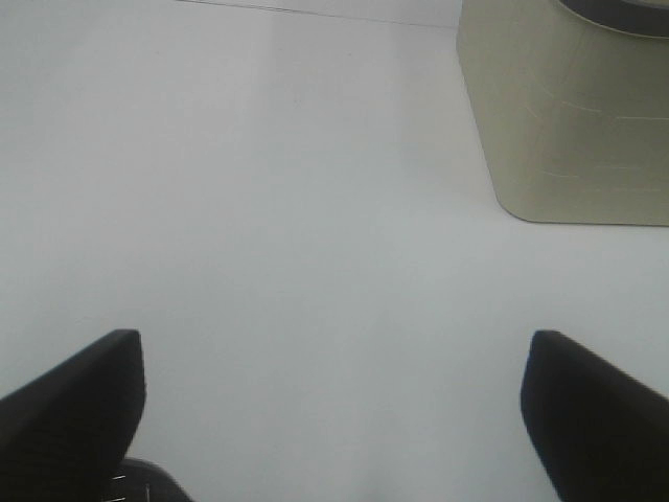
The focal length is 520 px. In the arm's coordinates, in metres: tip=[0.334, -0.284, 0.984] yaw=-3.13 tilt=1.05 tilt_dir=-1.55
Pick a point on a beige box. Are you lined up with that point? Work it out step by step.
Beige box: pixel (570, 126)
Spot straight below the gripper: below the image
Offset right in the image ≈ 0.174 m
Offset up in the image ≈ 0.247 m
Image right, in the arm's axes = (cos(yaw), sin(yaw)) = (cos(-3.13), sin(-3.13)) = (-1.000, -0.012)
Image up, in the arm's axes = (-sin(yaw), cos(yaw)) = (0.012, -1.000)
Move = offset right × image right + offset up × image up = 0.174 × (-1.000, -0.012) + 0.247 × (0.012, -1.000) = (-0.171, -0.249) m
Target = tip + move = (0.334, -0.284) + (-0.171, -0.249) = (0.163, -0.533) m
Distance to move = √((-0.171)² + (-0.249)²) = 0.302 m
Lined up (within 0.02 m)? 0.302 ≥ 0.02, so no
